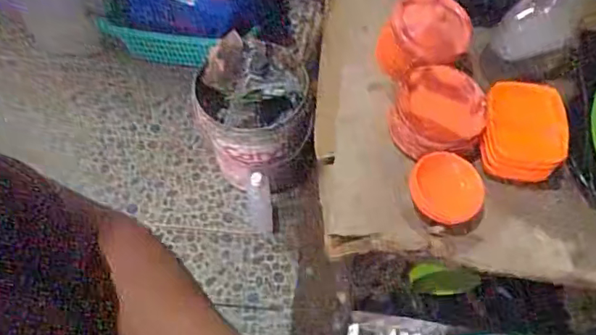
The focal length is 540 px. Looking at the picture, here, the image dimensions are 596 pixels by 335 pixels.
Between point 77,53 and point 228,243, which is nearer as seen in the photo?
point 228,243

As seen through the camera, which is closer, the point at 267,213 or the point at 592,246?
the point at 592,246

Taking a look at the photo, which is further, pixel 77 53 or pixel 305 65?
pixel 77 53

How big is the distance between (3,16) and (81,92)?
1.334ft

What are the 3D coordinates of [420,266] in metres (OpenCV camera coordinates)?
(0.190, 0.153, 0.831)

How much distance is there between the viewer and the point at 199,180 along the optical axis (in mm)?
1680

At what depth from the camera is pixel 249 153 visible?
1.451 meters

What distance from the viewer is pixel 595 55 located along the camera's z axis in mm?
590

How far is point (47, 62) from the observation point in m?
2.109

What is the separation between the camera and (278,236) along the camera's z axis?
1.552m

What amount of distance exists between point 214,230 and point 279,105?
1.381ft

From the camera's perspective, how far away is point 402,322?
65.2 cm

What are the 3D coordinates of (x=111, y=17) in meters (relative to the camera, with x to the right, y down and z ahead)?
(-0.688, -0.554, 1.983)

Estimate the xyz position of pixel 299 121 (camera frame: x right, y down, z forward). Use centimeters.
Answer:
(0.5, -12.0, 140.7)

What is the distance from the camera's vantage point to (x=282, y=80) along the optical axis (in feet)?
4.948

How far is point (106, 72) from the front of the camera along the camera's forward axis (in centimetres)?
203.6

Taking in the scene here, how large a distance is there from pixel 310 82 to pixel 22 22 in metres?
1.284

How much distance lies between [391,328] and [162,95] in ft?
4.767

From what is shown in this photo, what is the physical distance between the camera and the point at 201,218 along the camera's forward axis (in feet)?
5.306

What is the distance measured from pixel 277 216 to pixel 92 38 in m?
1.054

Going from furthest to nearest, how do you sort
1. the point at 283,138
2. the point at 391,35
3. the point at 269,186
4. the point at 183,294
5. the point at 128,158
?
1. the point at 128,158
2. the point at 269,186
3. the point at 283,138
4. the point at 391,35
5. the point at 183,294

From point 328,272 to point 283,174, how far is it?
29.9 cm

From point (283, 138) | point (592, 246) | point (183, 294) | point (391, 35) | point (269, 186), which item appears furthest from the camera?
point (269, 186)
